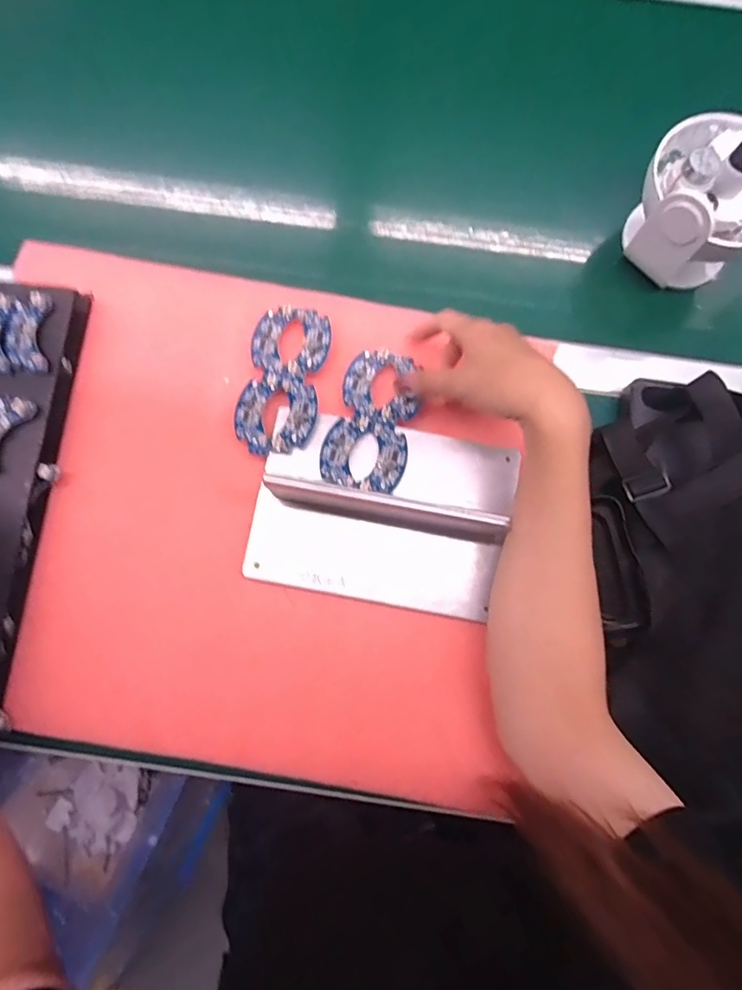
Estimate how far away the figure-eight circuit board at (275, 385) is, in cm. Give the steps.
Edges: (298, 308), (264, 457)
Actual size ≈ 12.7 cm
Size in the image = sqrt((298 - 264)^2 + (457 - 308)^2) = 153 px
Focal length ≈ 510 px
Depth = focal length * actual size / size in the image = 510 * 12.7 / 153 = 42.3 cm
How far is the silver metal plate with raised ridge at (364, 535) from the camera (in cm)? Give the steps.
Edges: (257, 494), (499, 541)
Actual size ≈ 19.0 cm
Size in the image = sqrt((499 - 257)^2 + (541 - 494)^2) = 247 px
Depth = focal length * actual size / size in the image = 510 * 19.0 / 247 = 39.2 cm
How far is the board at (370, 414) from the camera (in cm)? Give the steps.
Edges: (388, 351), (356, 489)
Actual size ≈ 11.4 cm
Size in the image = sqrt((388 - 356)^2 + (489 - 351)^2) = 142 px
Depth = focal length * actual size / size in the image = 510 * 11.4 / 142 = 40.9 cm
